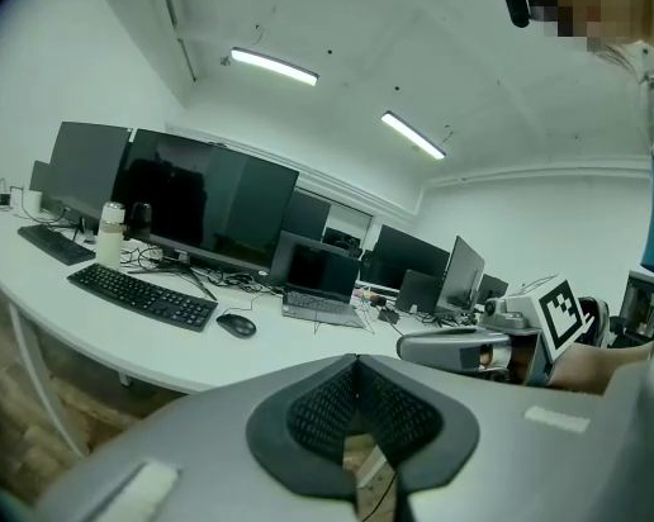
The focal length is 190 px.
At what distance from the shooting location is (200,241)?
57.4cm

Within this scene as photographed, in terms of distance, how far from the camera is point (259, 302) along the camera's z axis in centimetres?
65.7

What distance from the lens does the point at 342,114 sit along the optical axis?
2840mm

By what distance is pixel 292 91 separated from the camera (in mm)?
2553

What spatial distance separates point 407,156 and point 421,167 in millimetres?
420

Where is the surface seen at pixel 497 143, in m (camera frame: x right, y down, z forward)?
(2.493, -1.824, 1.940)

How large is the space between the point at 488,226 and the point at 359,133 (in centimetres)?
273.9

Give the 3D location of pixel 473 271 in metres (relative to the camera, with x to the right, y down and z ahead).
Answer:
(0.810, 0.058, 0.880)

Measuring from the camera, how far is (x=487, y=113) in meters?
1.62

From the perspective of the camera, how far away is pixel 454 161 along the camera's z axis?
2.81 metres

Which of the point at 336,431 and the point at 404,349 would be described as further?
the point at 404,349

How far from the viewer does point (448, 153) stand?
8.953ft

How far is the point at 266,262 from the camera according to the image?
0.63 metres

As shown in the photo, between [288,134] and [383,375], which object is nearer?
[383,375]

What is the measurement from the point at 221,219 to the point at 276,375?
0.61 m

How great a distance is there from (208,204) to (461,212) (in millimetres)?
3536

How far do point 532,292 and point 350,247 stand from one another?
9.981 feet

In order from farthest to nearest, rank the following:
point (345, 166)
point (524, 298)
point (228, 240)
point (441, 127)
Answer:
point (345, 166) > point (441, 127) > point (228, 240) > point (524, 298)

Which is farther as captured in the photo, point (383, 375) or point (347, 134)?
point (347, 134)

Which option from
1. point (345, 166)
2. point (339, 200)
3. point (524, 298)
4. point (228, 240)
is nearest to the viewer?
point (524, 298)

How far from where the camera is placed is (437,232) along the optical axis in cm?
317.1

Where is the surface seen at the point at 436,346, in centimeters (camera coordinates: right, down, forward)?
(9.7, 7.8, 14.5)

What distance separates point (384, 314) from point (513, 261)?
2.46 metres
